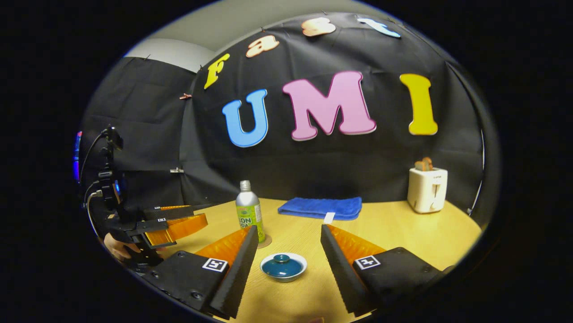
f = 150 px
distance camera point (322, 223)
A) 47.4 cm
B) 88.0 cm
A
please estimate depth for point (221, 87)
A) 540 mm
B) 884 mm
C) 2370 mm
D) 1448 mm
B
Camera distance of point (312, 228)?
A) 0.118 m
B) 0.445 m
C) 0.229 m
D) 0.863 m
B
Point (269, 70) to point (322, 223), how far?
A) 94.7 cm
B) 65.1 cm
A
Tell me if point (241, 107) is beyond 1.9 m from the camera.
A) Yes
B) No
B
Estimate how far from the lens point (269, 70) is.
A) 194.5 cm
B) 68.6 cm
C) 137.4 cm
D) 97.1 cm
B
